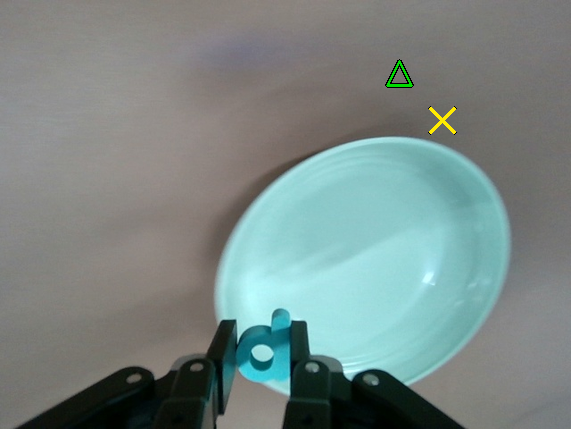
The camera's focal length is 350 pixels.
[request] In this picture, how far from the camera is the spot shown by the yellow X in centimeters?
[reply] About 22.0 cm.
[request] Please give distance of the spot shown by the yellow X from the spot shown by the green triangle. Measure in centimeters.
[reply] roughly 4.3 cm
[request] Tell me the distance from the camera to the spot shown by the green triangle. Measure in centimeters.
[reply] 20.5 cm from the camera.
